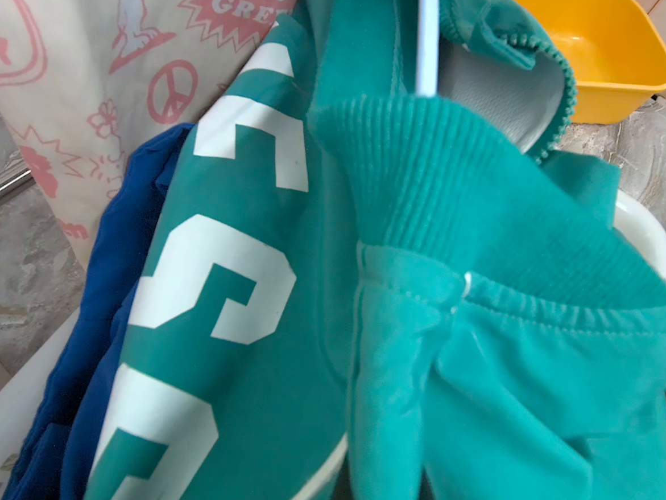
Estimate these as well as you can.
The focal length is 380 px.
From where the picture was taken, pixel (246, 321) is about 13.9 cm away.
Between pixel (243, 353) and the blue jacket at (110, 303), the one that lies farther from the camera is the blue jacket at (110, 303).
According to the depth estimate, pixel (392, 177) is 7.4 cm from the camera.
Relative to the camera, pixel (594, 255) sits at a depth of 7.5 cm.
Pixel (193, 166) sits 14.7 cm from the camera.
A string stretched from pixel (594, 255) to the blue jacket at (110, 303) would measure 17.9 cm.
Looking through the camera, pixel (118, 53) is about 14.5 cm away.
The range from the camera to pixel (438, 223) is 7.4 cm.
